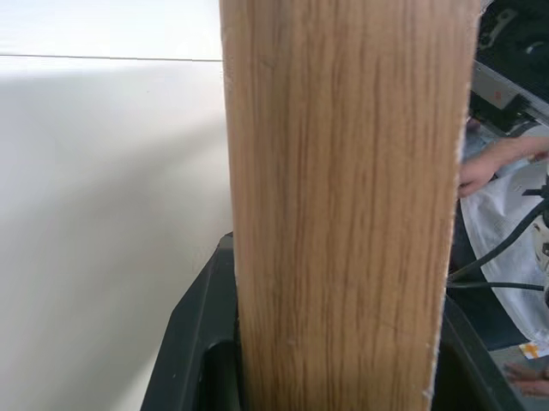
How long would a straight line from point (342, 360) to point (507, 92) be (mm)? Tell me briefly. Point (342, 360) and point (507, 92) are 114 mm apart.
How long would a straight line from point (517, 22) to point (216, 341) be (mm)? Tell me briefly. Point (517, 22) and point (216, 341) are 129 mm apart.
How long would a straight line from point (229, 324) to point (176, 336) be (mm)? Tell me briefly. Point (229, 324) and point (176, 336) are 10 mm apart.
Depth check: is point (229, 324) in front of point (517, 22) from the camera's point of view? yes
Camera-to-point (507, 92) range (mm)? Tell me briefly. The depth at point (507, 92) is 118 mm.
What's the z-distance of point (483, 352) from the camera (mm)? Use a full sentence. The estimated depth of point (483, 352) from the camera is 64 mm.
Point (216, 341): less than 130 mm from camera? yes
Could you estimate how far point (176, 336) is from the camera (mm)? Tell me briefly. In camera coordinates, point (176, 336) has a depth of 61 mm.
